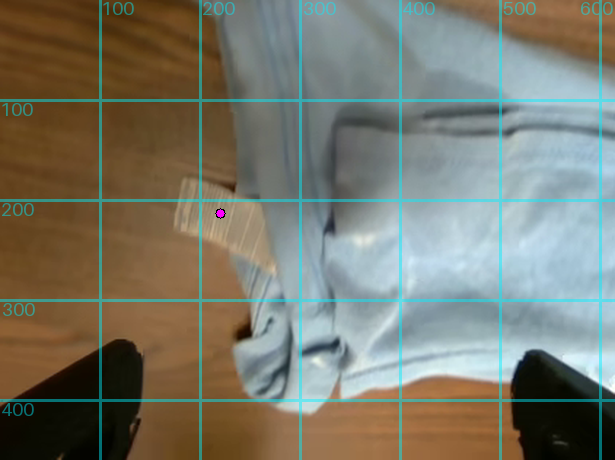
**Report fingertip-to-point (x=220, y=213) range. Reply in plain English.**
About 115 mm from point (x=220, y=213).

